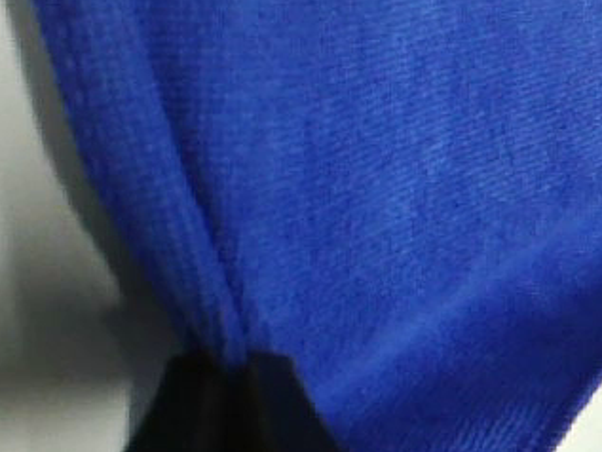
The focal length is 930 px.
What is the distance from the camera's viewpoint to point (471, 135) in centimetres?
17.9

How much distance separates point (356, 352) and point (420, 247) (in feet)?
0.076

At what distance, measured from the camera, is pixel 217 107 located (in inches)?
5.00

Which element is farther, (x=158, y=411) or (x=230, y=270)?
(x=230, y=270)

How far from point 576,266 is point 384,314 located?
0.073 metres

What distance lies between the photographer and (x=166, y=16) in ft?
0.389

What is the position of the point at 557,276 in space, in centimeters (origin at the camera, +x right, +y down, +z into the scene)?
(5.7, 1.1, 21.6)

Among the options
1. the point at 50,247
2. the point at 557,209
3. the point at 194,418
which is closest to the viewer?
the point at 194,418

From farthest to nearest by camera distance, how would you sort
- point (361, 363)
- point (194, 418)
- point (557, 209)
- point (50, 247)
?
point (557, 209)
point (361, 363)
point (50, 247)
point (194, 418)

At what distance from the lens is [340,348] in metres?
0.160

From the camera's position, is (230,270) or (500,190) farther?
(500,190)

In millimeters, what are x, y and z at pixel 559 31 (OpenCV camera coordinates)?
(52, -40, 195)

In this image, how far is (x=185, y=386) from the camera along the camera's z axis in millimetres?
106

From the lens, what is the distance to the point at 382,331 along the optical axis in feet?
0.557

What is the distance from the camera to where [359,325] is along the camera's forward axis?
16.3 cm

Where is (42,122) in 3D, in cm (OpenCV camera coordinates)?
(-3.2, -1.3, 11.5)

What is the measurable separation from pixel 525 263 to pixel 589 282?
0.094 ft

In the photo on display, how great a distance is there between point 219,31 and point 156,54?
0.034ft

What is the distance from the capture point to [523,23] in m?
0.184

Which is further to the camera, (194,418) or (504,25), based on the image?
(504,25)

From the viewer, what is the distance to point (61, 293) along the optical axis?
0.124 meters

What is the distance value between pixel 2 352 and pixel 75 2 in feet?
0.150

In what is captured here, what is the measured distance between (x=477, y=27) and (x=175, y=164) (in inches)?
2.96
